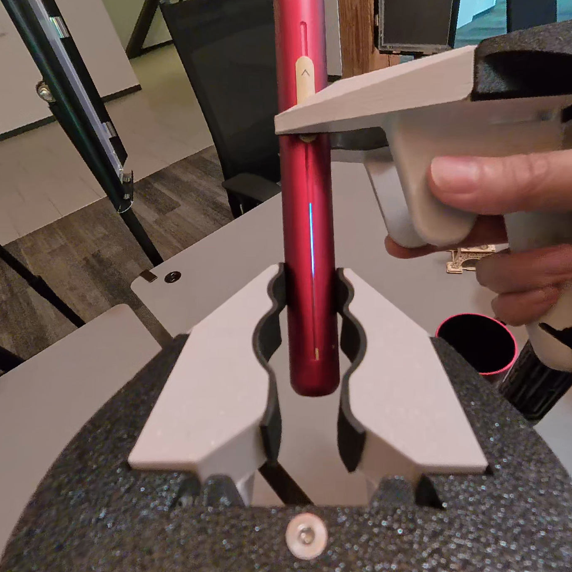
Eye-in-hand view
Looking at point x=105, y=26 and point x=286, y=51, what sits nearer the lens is point x=286, y=51.
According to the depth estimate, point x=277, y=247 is 716 millimeters from the camera.
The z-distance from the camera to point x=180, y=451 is 65 millimeters.
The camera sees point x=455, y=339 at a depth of 296 millimeters.
